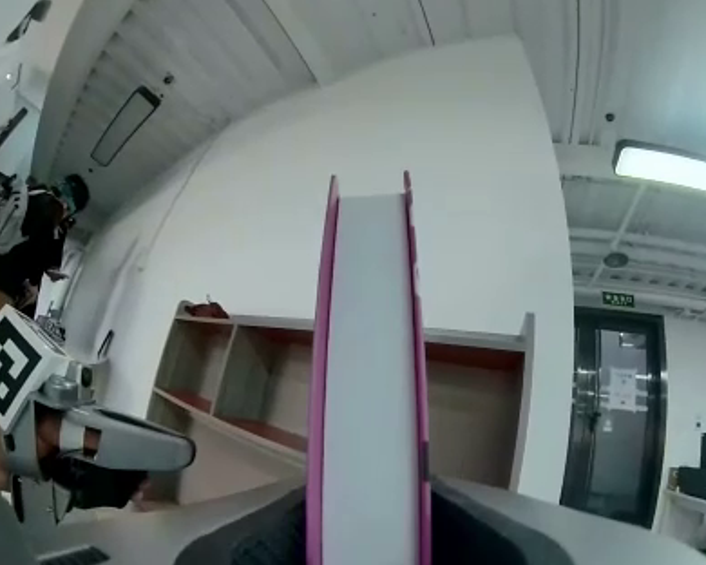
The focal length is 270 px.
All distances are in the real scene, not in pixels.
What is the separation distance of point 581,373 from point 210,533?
3524 millimetres

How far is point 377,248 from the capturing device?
10.6cm

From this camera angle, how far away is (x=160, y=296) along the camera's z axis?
3.798 feet

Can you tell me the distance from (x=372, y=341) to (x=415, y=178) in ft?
2.46

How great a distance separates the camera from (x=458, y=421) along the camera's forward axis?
409 millimetres

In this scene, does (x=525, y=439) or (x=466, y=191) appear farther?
(x=466, y=191)

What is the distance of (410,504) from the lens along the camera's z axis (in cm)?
6.1

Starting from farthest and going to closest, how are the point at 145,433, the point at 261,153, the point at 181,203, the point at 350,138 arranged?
the point at 181,203 → the point at 261,153 → the point at 350,138 → the point at 145,433

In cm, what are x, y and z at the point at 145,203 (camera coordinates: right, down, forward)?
(-184.6, -77.3, 219.6)

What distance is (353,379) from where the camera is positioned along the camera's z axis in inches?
3.32

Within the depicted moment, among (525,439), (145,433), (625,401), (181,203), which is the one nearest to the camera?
(145,433)

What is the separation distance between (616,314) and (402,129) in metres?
3.33

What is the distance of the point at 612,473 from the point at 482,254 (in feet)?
10.56

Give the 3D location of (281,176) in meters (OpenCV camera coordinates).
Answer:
(-0.287, -0.430, 1.095)

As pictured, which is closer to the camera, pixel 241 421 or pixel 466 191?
pixel 241 421

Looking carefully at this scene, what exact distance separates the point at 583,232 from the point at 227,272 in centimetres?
250.0

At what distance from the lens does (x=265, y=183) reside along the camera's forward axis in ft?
3.72

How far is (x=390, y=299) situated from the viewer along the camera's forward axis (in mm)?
96

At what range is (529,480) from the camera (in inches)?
12.14

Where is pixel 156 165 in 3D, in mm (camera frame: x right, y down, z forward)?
(-1987, -1261, 2493)

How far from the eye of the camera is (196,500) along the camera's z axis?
564 mm

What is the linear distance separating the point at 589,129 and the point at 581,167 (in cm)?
24.7

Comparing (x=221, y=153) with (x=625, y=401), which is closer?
(x=221, y=153)
